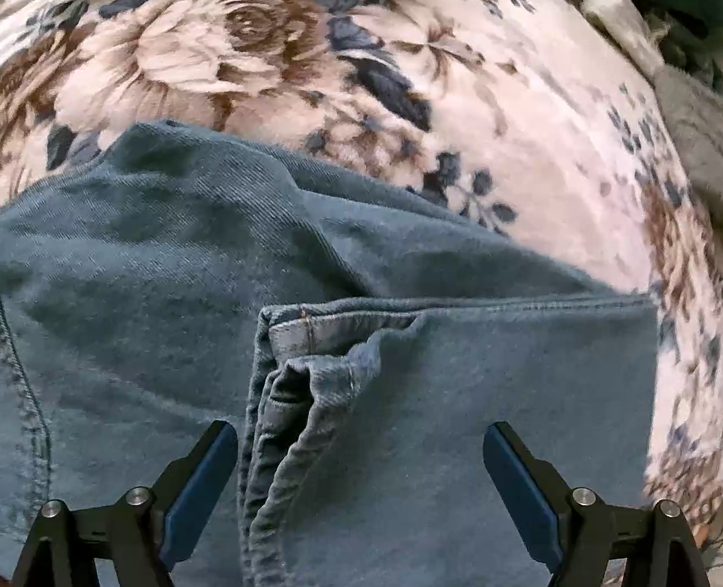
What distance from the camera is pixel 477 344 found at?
5.67 inches

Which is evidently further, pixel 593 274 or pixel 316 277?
pixel 593 274

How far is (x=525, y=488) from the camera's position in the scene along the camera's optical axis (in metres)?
0.072

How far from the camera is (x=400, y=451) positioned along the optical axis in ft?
0.435

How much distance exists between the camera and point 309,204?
134mm

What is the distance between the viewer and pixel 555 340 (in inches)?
6.10

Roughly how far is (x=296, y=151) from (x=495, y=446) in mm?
146

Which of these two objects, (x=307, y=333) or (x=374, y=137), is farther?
(x=374, y=137)

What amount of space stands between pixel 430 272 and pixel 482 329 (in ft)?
0.114

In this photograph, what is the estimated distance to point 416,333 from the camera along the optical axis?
136 mm

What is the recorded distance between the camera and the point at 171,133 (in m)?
0.121

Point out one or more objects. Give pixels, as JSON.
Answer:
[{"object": "grey garment", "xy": [710, 150]}, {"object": "flowered blanket", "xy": [229, 50]}]

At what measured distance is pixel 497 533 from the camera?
137 mm

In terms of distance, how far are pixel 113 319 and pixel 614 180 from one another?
1.140 feet

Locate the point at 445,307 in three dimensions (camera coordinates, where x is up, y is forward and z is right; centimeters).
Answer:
(-0.5, 14.3, 3.6)

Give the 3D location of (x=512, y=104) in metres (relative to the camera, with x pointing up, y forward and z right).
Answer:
(0.134, 0.192, 0.103)

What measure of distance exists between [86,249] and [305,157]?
106mm

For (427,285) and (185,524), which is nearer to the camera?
(185,524)
